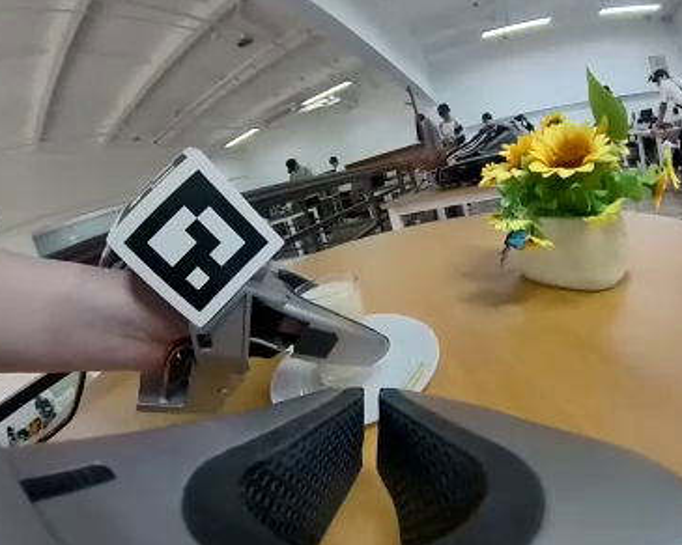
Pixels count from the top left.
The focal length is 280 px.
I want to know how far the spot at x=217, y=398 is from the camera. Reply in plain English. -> The image puts the spot at x=217, y=398 at a depth of 0.181 m.
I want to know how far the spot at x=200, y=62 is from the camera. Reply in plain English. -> The image puts the spot at x=200, y=62 at a depth of 3.577 m.
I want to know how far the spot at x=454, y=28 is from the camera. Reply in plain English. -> The image puts the spot at x=454, y=28 at a depth of 3.944 m.
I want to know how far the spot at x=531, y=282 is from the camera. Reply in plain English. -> The image puts the spot at x=531, y=282 at a depth of 0.284 m.
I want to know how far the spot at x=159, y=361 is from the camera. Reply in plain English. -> The image puts the spot at x=159, y=361 at a depth of 0.166 m.
